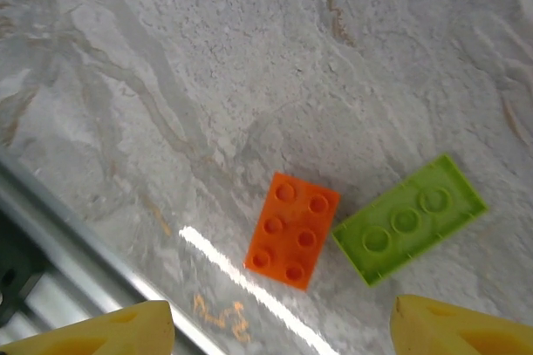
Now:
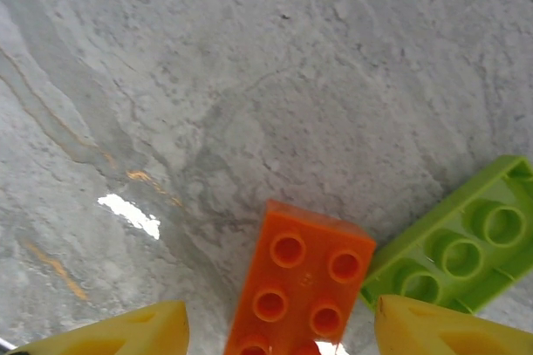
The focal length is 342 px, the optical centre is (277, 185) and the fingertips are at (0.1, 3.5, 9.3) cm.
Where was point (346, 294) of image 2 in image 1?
[319, 223]
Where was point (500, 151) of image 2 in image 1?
[441, 153]
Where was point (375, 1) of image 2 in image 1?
[354, 60]
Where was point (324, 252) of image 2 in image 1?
[306, 196]
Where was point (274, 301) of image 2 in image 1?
[275, 223]
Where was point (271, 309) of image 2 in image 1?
[273, 229]
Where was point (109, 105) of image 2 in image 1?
[197, 119]
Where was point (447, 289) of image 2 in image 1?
[395, 241]
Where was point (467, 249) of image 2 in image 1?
[411, 216]
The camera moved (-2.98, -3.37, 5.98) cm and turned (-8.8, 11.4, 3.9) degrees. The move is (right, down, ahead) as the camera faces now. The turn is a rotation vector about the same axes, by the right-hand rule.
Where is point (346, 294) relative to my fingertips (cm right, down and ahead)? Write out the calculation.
Match in image 1: (319, 223)
Lens distortion: small
Without the rotation = (319, 223) rotated by (8.8, -11.4, -3.9) degrees = (251, 170)
Disparity in y = 170 - 294 = -124 px
Pixels from centre = 170 - 185 = -15 px
Depth = (focal length * move down - pixels from centre * move ahead) / disparity = (342 * (-3.37) - (-15) * 5.98) / (-124) = (-1152.54 - (-89.7)) / (-124) = -1062.84 / (-124) = 8.6 cm
Right of the camera = (x - centre x) * depth / focal length = (346 - 277) * 8.6 / 342 = 1.7 cm
Down from the camera = (y - centre y) * depth / focal length = (294 - 185) * 8.6 / 342 = 2.7 cm
From the fingertips = (right, down, depth) - fingertips = (1.7, 2.7, 8.6) - (0.1, 3.5, 9.3) = (1.6, -0.8, -0.7) cm
Would closing now pinch that exact spot? maybe
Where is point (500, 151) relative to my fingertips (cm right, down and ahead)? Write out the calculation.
Match in image 1: (441, 153)
Lens distortion: small
Without the rotation = (441, 153) rotated by (8.8, -11.4, -3.9) degrees = (363, 94)
Disparity in x = 363 - 500 = -137 px
Pixels from centre = 363 - 277 = 86 px
Depth = (focal length * move right - pixels from centre * move ahead) / disparity = (342 * (-2.98) - 86 * 5.98) / (-137) = (-1019.16 - 514.28) / (-137) = -1533.44 / (-137) = 11.2 cm
Right of the camera = (x - centre x) * depth / focal length = (500 - 277) * 11.2 / 342 = 7.3 cm
Down from the camera = (y - centre y) * depth / focal length = (151 - 185) * 11.2 / 342 = -1.1 cm
From the fingertips = (right, down, depth) - fingertips = (7.3, -1.1, 11.2) - (0.1, 3.5, 9.3) = (7.2, -4.6, 1.9) cm
Would closing now pinch that exact spot? no
